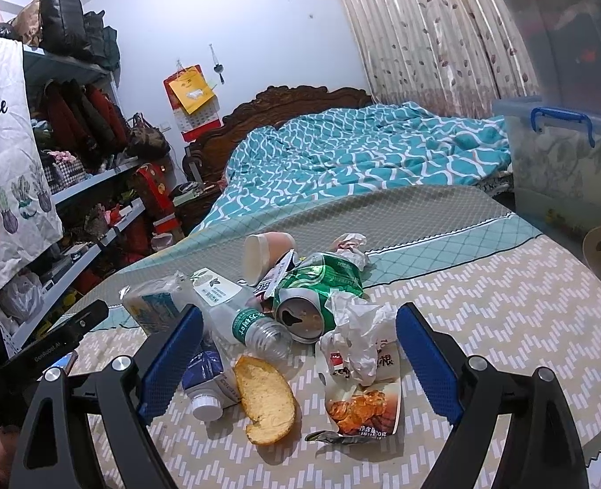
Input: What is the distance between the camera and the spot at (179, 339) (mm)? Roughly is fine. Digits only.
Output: 91
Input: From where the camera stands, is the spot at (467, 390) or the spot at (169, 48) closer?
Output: spot at (467, 390)
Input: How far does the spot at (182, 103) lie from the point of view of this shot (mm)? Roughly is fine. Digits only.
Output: 2007
